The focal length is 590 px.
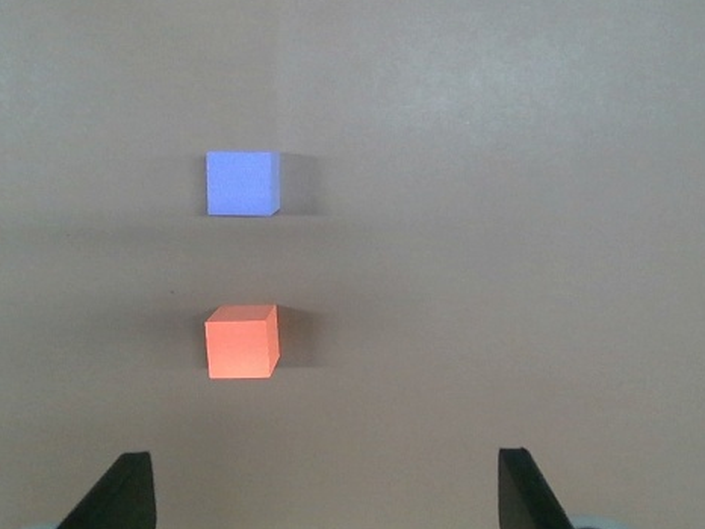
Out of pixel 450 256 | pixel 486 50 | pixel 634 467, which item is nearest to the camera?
pixel 486 50

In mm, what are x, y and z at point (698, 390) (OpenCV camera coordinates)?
(385, 141, 642)

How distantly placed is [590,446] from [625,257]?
22.1 centimetres

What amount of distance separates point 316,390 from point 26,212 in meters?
0.367

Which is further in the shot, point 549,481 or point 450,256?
point 549,481

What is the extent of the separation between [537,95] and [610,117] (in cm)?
7.8

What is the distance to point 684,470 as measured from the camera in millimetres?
663

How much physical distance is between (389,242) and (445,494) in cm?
30.5

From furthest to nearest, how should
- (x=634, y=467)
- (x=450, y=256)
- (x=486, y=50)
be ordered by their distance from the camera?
(x=634, y=467)
(x=450, y=256)
(x=486, y=50)

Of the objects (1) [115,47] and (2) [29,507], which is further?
(2) [29,507]

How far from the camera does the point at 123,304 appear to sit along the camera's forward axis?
64.6cm

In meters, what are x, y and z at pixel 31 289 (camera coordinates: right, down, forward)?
(-0.352, 0.027, 0.646)

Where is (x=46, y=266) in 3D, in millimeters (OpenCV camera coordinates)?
(-332, 2, 640)

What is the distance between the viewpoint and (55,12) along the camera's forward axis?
22.90 inches

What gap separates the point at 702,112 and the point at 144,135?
571 millimetres

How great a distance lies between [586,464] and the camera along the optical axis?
26.24 inches

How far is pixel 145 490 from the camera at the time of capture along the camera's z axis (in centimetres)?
15.4

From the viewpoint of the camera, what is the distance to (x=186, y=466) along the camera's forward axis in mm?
687

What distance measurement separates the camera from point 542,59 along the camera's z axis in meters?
0.572

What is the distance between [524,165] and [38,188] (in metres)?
0.510

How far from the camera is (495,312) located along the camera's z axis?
631 mm

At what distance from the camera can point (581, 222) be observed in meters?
0.607
